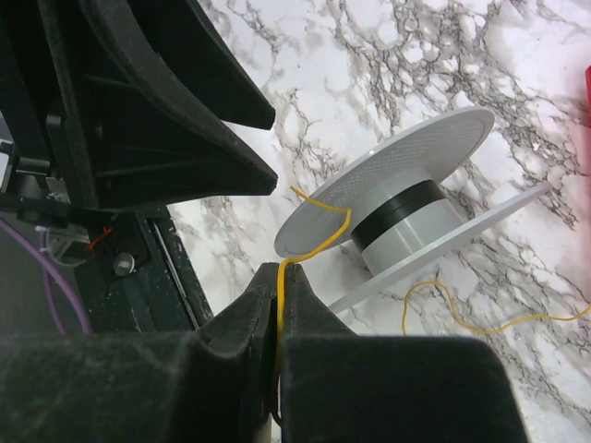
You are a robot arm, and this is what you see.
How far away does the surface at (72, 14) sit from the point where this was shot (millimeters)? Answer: 94 mm
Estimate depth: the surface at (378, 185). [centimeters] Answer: 25.9 cm
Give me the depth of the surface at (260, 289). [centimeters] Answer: 10.8 cm
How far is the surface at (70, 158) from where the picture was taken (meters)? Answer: 0.125 m
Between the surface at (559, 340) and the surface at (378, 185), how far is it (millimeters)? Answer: 246 mm
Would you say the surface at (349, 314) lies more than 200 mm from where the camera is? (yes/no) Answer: yes
